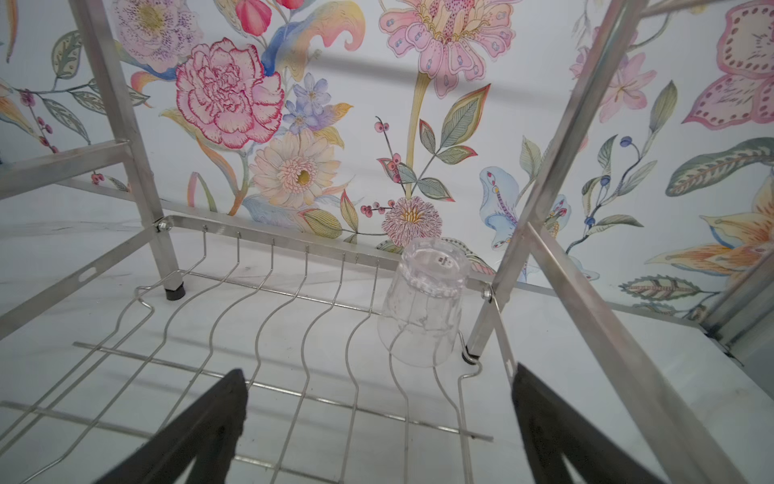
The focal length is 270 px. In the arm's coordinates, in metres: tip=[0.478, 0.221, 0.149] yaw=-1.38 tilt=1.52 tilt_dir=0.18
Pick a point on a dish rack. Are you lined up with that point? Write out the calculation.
Dish rack: at (691, 457)
Going straight down, the gripper lands: below the picture
Gap right in the picture ~ 0.078 m
Gap up in the picture ~ -0.025 m (measured parallel to the ground, though from here the point appears above the landing spot)
Picture right, in the arm's axes = (cos(yaw), sin(yaw)) = (cos(-1.38), sin(-1.38)) = (0.190, -0.982)
Picture up, in the arm's axes = (-sin(yaw), cos(yaw)) = (0.982, 0.190)
Move = gap right * picture right + gap up * picture up = 0.078 * (0.190, -0.982) + (-0.025) * (0.982, 0.190) = (-0.010, -0.081) m
New position = tip + move = (0.478, 0.221) + (-0.010, -0.081) = (0.468, 0.140) m
Distance to move = sqrt((-0.010)**2 + (-0.081)**2) = 0.082 m
Lined up (within 0.02 m)? 0.082 >= 0.02, so no
